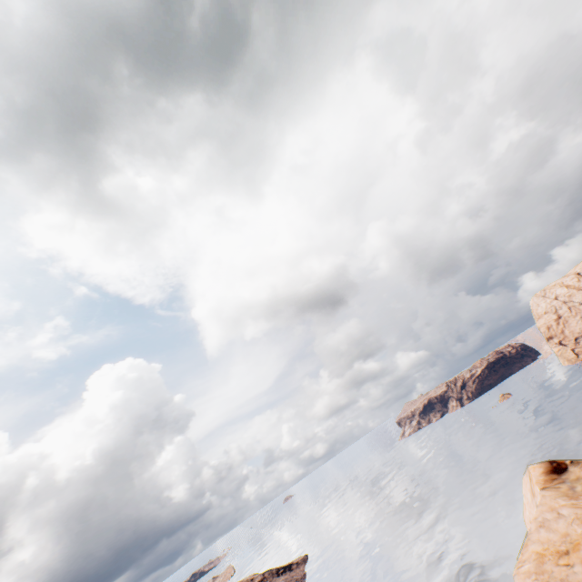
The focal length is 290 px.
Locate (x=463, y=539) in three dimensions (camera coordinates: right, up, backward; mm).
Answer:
(32478, -46874, -54844)

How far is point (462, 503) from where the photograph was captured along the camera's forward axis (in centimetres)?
6756

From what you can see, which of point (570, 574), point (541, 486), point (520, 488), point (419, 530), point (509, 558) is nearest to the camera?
point (570, 574)

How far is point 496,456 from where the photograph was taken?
7912cm

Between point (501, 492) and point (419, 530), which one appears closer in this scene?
point (501, 492)

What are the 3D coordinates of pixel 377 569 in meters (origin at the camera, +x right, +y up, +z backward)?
(19.16, -61.48, -64.19)

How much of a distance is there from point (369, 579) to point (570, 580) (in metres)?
73.9

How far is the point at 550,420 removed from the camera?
258ft

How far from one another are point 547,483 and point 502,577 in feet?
142

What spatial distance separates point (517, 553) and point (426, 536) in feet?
84.1

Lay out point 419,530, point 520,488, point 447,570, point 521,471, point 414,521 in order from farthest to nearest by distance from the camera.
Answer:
point 414,521 > point 419,530 > point 521,471 > point 520,488 > point 447,570

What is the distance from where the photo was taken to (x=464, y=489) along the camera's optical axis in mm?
73188

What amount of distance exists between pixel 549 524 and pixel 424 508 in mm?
84065

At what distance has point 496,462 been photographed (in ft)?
248

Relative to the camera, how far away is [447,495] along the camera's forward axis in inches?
3004

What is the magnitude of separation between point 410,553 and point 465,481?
26342mm

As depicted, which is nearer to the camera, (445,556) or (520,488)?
(445,556)

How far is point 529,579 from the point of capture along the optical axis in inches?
455

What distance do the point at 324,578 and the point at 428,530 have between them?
109 feet

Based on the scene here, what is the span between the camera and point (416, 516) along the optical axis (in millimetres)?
76188

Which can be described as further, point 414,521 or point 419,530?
point 414,521

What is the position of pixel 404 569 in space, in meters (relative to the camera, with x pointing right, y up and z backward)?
(22.53, -55.46, -57.91)

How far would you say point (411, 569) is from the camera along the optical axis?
56406 millimetres
